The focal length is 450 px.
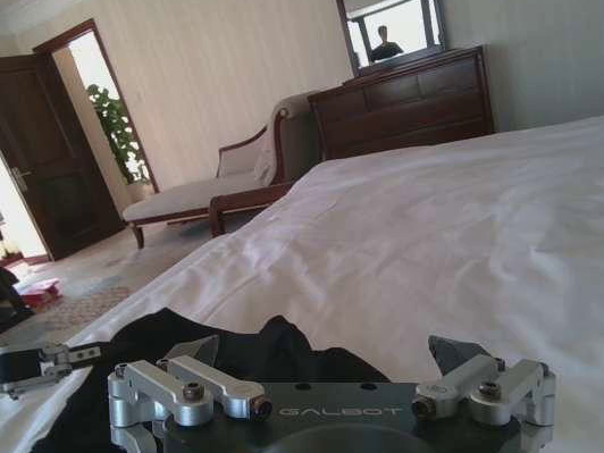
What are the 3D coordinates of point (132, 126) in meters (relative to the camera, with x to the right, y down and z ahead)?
(-1.700, -1.001, 4.479)

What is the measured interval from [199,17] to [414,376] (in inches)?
155.99

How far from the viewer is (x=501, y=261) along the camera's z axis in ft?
1.930

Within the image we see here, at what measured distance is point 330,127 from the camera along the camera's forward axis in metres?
3.155

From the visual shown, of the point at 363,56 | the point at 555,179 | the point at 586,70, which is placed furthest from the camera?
the point at 363,56

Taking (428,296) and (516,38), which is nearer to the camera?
(428,296)

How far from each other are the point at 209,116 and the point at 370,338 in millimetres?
3863

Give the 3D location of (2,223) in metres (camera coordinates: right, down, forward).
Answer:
(-3.124, -0.035, 4.615)

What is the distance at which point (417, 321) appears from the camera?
51.6 centimetres

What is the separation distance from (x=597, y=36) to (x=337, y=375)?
324.4cm

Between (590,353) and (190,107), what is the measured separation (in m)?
4.137

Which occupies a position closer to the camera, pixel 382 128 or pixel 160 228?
pixel 382 128

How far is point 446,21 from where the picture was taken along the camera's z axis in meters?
3.064

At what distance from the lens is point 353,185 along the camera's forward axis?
1193mm

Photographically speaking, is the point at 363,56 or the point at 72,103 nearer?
the point at 363,56

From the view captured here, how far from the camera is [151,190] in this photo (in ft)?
17.411

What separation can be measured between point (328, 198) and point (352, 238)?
329mm

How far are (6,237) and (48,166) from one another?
904 millimetres

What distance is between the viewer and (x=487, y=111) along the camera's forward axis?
8.922 ft

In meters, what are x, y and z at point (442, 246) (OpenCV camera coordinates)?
(0.216, 0.032, 0.682)

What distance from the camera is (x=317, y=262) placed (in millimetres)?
765

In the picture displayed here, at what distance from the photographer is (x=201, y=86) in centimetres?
400.4

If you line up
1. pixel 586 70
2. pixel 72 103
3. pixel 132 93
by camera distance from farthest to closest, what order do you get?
pixel 72 103, pixel 132 93, pixel 586 70
